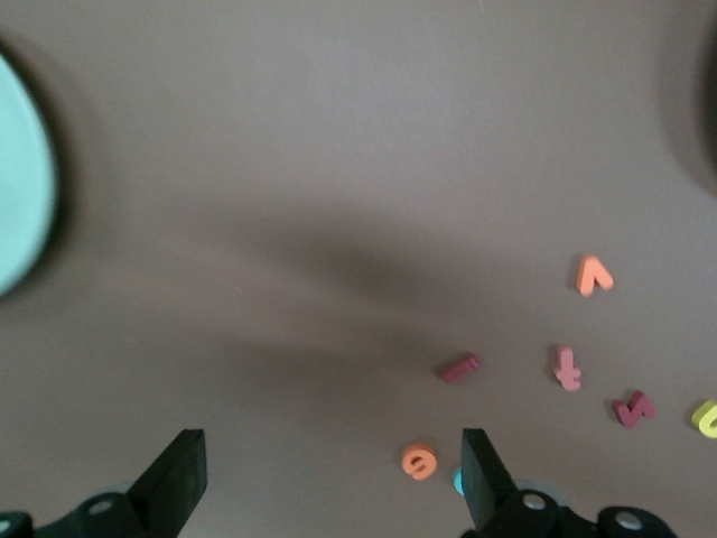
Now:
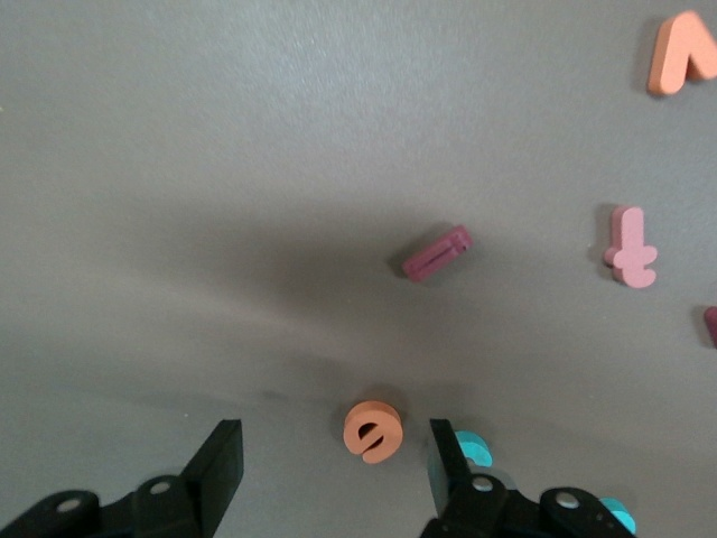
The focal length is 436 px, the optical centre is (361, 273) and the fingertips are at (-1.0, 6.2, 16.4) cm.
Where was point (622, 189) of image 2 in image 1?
[560, 337]
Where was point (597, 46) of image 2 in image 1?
[548, 266]
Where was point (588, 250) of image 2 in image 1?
[543, 367]
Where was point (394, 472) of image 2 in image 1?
[431, 486]
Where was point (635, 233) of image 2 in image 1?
[568, 362]
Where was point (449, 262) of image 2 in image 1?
[467, 373]
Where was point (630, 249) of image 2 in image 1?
[565, 369]
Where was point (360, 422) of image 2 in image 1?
[412, 456]
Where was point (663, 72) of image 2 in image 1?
[582, 282]
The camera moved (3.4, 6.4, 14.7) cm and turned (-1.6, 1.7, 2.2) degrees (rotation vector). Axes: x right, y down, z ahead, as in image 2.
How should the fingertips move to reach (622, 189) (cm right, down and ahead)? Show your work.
Match in image 1: (560, 337)
Lens distortion: small
Without the rotation = (560, 337) rotated by (1.6, -1.7, -2.2) degrees = (546, 317)
Disparity in y = 317 - 189 = 128 px
Pixels from centre = 317 - 273 = 44 px
Depth = (focal length * move down - pixels from centre * move ahead) / disparity = (436 * 6.4 - 44 * 14.7) / 128 = (2790.4 - 646.8) / 128 = 2143.6 / 128 = 16.7 cm
Right of the camera = (x - centre x) * depth / focal length = (622 - 361) * 16.7 / 436 = 10.0 cm
Down from the camera = (y - centre y) * depth / focal length = (189 - 273) * 16.7 / 436 = -3.2 cm
From the fingertips = (right, down, depth) - fingertips = (10.0, -3.2, 16.7) - (-1.0, 6.2, 16.4) = (11.0, -9.4, 0.3) cm
Between the fingers? no
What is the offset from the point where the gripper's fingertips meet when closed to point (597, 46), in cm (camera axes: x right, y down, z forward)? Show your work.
Match in image 1: (548, 266)
Lens distortion: small
Without the rotation = (548, 266) rotated by (1.6, -1.7, -2.2) degrees = (532, 247)
Disparity in y = 247 - 46 = 201 px
Pixels from centre = 247 - 273 = -26 px
Depth = (focal length * move down - pixels from centre * move ahead) / disparity = (436 * 6.4 - (-26) * 14.7) / 201 = (2790.4 - (-382.2)) / 201 = 3172.6 / 201 = 15.8 cm
Right of the camera ≈ 8.7 cm
Down from the camera ≈ -8.4 cm
From the fingertips = (right, down, depth) - fingertips = (8.7, -8.4, 15.8) - (-1.0, 6.2, 16.4) = (9.7, -14.6, -0.6) cm
Between the fingers? no
